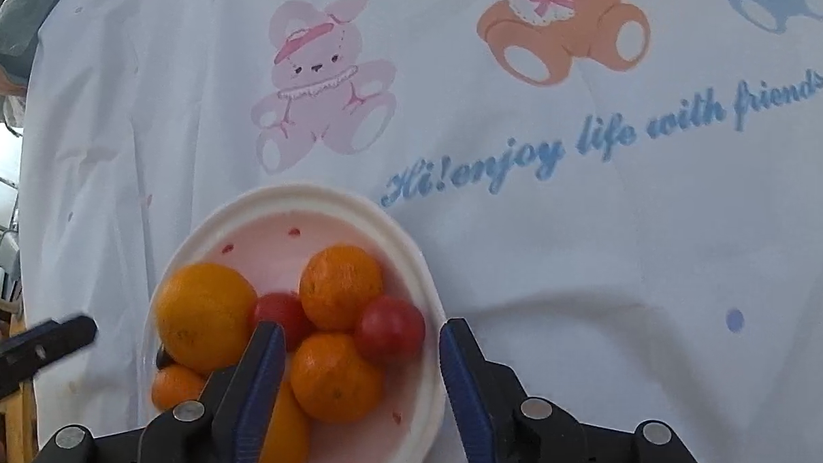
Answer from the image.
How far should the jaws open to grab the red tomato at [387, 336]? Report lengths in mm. Close to 28 mm.
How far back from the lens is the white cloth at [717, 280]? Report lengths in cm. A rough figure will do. Depth: 13 cm.
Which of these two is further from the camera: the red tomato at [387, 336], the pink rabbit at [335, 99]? Farther: the pink rabbit
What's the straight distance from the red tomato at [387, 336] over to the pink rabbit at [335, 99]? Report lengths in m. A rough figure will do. 0.16 m or so.
